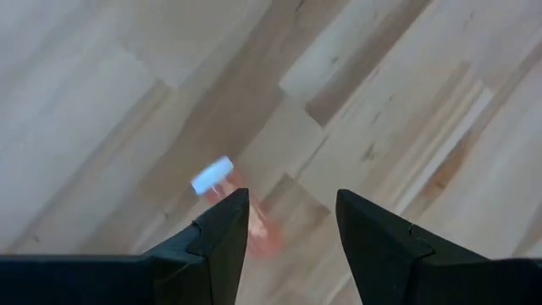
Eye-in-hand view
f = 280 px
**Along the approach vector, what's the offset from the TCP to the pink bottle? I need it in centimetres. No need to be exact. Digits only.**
6

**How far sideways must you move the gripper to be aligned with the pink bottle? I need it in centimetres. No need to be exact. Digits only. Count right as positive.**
-5

